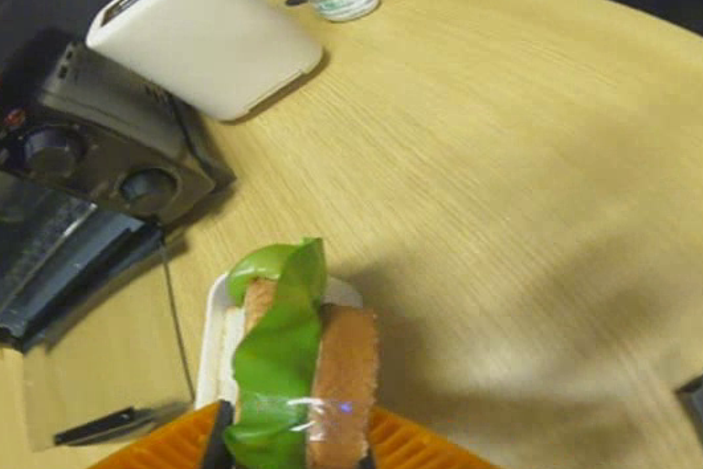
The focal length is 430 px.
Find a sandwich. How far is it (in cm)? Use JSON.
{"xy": [293, 463], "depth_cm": 10.3}
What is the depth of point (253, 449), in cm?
10.4
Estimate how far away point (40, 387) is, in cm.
41.0
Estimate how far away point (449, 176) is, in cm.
23.2
